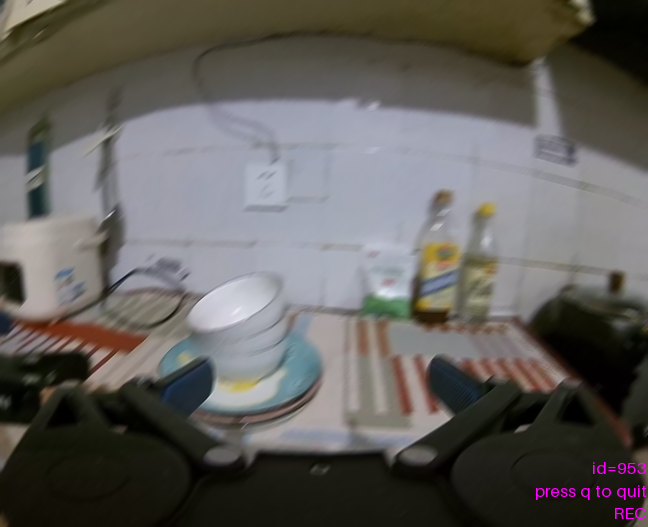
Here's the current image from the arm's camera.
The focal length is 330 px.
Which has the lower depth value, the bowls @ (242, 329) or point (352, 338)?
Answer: the bowls @ (242, 329)
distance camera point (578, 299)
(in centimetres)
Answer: 50 cm
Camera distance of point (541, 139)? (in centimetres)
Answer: 59 cm
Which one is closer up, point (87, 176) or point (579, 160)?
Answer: point (579, 160)
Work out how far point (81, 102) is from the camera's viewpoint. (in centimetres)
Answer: 63 cm
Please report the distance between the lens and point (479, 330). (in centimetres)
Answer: 61 cm
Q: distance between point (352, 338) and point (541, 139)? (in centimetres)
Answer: 60 cm
